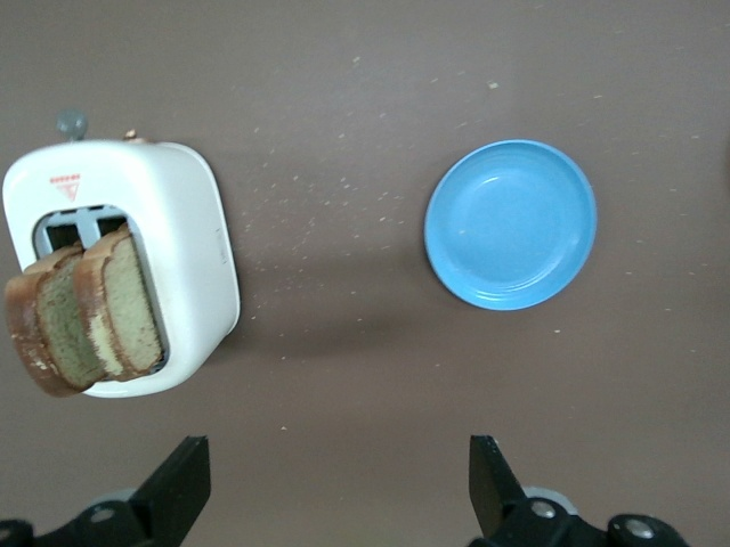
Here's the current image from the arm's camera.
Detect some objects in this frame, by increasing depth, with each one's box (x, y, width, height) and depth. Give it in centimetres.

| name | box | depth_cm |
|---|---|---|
| bread slice | [5, 244, 101, 153] | 31.1 |
| bread slice | [73, 224, 89, 157] | 31.5 |
| white toaster | [3, 140, 238, 258] | 37.1 |
| blue plate | [424, 140, 173, 170] | 52.2 |

